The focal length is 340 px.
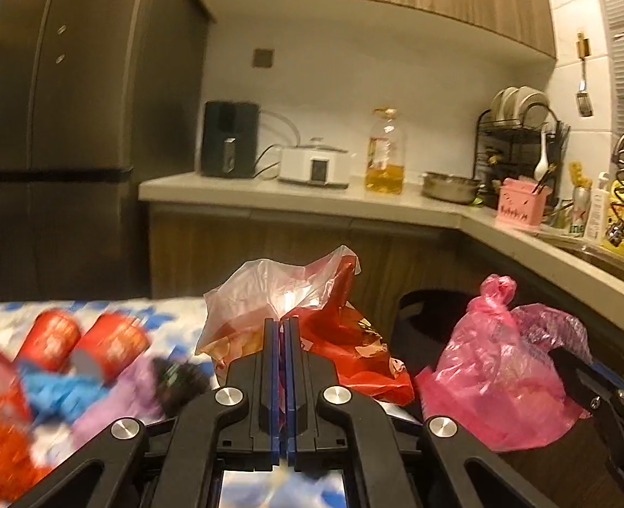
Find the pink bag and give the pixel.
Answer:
[491, 372]

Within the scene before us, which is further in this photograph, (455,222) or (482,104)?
(482,104)

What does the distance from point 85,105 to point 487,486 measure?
1022mm

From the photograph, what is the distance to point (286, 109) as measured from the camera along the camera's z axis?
1.36 metres

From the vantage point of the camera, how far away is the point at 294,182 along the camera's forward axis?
1.19 metres

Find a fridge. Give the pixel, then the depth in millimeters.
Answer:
(65,136), 718 millimeters

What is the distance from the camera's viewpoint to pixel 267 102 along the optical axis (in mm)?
1351

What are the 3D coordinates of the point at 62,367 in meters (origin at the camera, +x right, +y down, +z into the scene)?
(-0.269, 0.127, 0.279)

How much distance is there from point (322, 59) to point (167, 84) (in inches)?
27.46

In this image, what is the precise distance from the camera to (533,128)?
1040 mm

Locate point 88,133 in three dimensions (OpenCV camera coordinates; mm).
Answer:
(-599, -329, 723)

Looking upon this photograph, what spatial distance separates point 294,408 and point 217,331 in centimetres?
6.5

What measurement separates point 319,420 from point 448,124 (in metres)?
1.61

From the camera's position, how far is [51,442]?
0.20 m

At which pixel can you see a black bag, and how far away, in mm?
(180,376), 229 mm

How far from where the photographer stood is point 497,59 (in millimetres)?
1247

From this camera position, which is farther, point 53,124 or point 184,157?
point 184,157

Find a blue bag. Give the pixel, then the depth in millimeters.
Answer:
(65, 391), 232 millimeters

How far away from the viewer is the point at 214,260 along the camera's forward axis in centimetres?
97.9

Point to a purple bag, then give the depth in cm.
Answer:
(115, 409), 22.8 cm

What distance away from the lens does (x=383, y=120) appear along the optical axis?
121.0 cm

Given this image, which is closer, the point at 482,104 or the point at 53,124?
the point at 53,124
